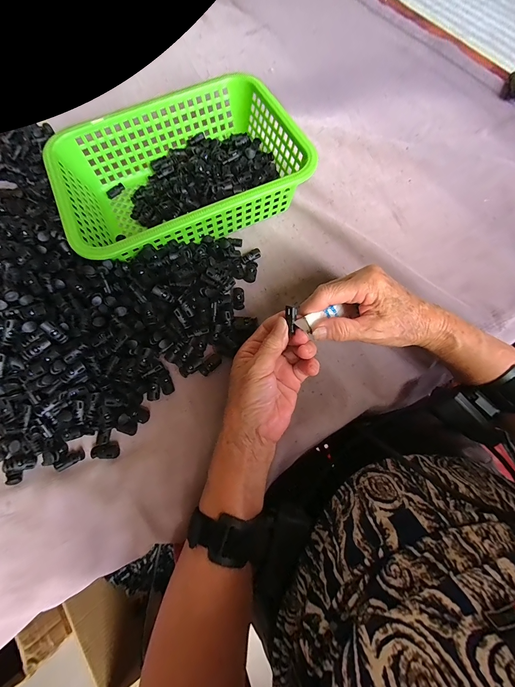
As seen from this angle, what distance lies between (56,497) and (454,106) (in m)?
0.792

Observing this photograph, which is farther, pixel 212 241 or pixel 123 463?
pixel 212 241

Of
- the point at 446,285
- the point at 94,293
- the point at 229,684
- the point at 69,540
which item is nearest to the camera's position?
the point at 229,684

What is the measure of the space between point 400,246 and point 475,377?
19.7 cm

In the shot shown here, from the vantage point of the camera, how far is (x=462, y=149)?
45.7 centimetres

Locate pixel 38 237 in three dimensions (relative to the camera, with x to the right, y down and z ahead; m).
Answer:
(-0.254, -0.123, 0.337)

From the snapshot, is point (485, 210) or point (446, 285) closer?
point (446, 285)

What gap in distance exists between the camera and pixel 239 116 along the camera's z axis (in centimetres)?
43.6

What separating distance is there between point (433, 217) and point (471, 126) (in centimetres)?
21.9

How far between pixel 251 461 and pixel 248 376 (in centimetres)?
7.5

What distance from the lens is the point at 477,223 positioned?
40.3 cm

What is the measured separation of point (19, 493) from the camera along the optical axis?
0.289 meters

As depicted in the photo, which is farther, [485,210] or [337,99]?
[337,99]

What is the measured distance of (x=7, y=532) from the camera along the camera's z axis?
26.9cm

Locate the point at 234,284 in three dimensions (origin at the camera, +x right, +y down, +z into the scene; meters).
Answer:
(-0.030, -0.074, 0.369)

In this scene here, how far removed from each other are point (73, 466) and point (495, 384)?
42.3 centimetres

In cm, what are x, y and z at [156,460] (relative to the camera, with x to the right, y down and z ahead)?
(-10.3, 12.0, 29.8)

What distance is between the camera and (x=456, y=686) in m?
0.148

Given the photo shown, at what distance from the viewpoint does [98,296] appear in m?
0.319

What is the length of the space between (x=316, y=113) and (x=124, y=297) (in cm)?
46.2

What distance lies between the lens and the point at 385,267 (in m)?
0.370

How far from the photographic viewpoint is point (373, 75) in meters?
0.541

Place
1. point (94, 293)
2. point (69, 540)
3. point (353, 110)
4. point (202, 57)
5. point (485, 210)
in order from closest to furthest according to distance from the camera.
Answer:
point (69, 540)
point (94, 293)
point (485, 210)
point (353, 110)
point (202, 57)
